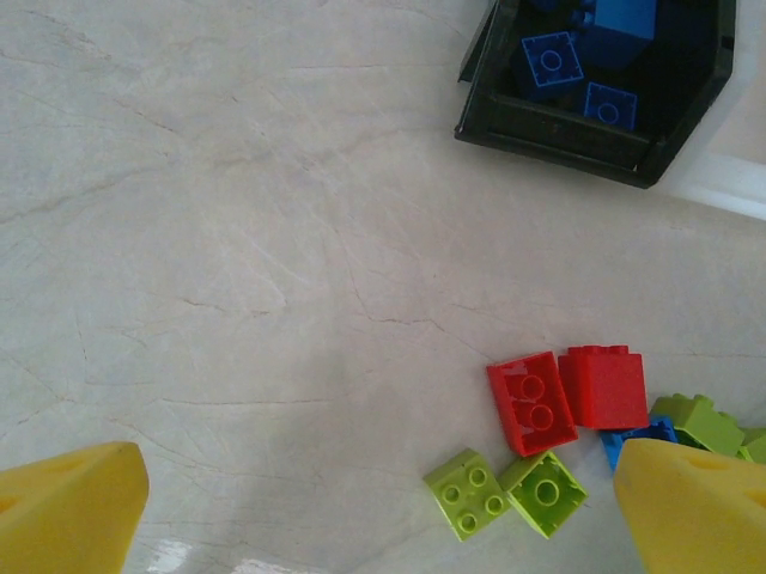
tool-frame planar gripper move to the black container located at (682, 72)	right by 17 cm / up by 7 cm
gripper tip distance to the blue brick located at (546, 68)	27 cm
the lime green brick located at (463, 484) horizontal offset from tool tip	right by 4 cm
